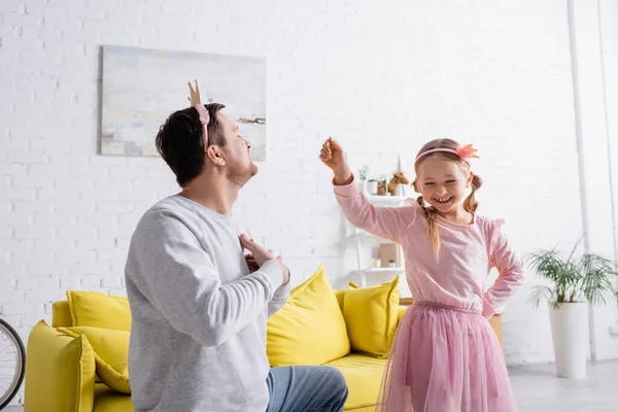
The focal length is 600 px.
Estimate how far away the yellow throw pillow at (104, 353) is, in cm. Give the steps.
Endpoints: (59, 331), (129, 332)
Physical span ≈ 25.7 cm
Span in pixels = √((129 - 59)² + (332 - 331)²) = 70 px
Distance = focal length · physical span / span in pixels = 600 · 25.7 / 70 = 220.3 cm
